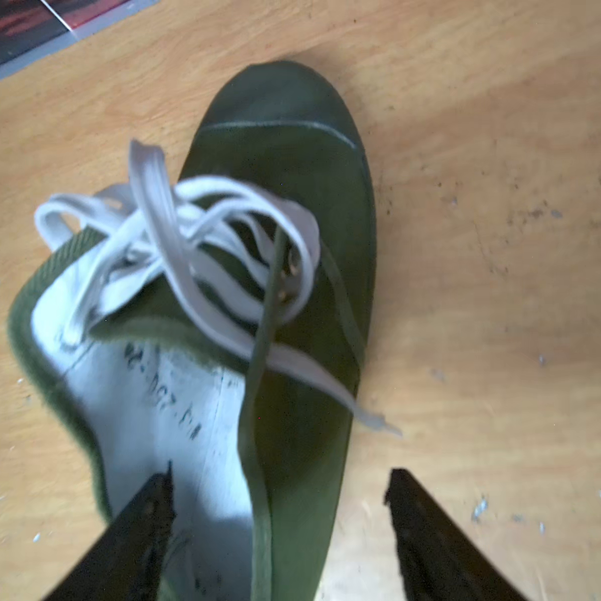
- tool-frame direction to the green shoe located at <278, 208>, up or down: Up.
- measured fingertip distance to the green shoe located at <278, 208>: 76 mm.
